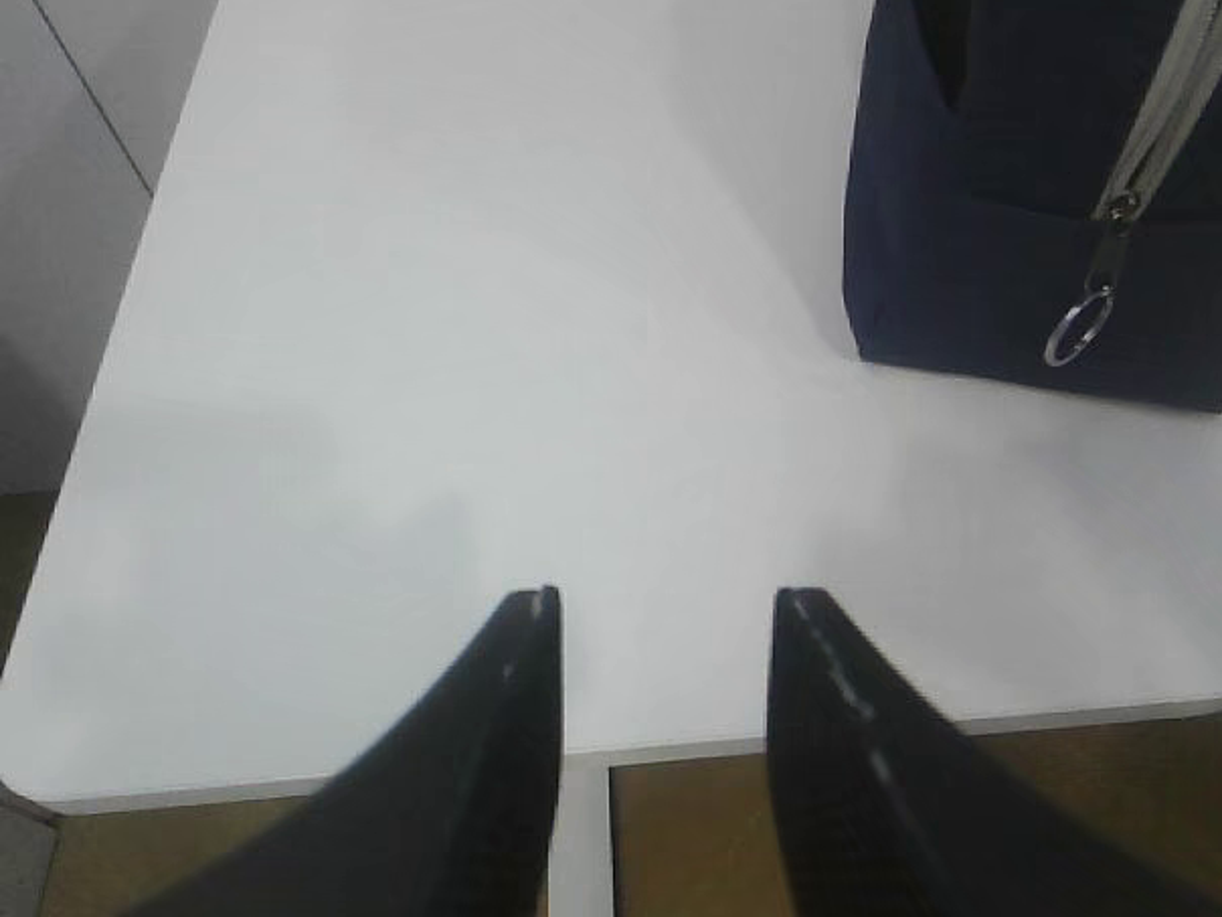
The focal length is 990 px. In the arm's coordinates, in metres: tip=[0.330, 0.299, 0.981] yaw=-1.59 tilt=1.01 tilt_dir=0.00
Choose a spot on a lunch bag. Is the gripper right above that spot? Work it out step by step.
Lunch bag: at (1073, 171)
Going straight down, the gripper lands: below the picture
Gap right in the picture ≈ 0.129 m
Gap up in the picture ≈ 0.204 m
Picture right, in the arm's axes = (cos(yaw), sin(yaw)) = (cos(-1.59), sin(-1.59)) = (-0.019, -1.000)
Picture up, in the arm's axes = (-sin(yaw), cos(yaw)) = (1.000, -0.019)
Move = gap right * picture right + gap up * picture up = 0.129 * (-0.019, -1.000) + 0.204 * (1.000, -0.019) = (0.202, -0.133) m
New position = tip + move = (0.330, 0.299) + (0.202, -0.133) = (0.532, 0.166) m
Distance to move = sqrt(0.202^2 + (-0.133)^2) = 0.242 m
Lined up (within 0.02 m)? 0.242 >= 0.02, so no
